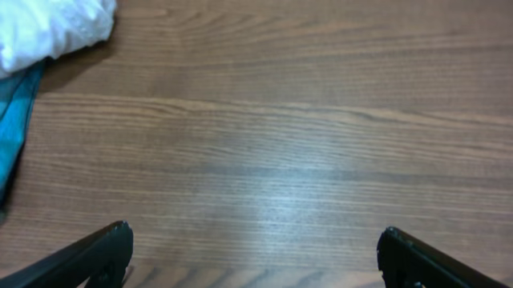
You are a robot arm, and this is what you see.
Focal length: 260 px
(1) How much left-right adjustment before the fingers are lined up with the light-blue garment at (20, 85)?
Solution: Left 23.0 cm.
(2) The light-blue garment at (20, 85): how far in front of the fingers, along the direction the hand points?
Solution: 17.9 cm.
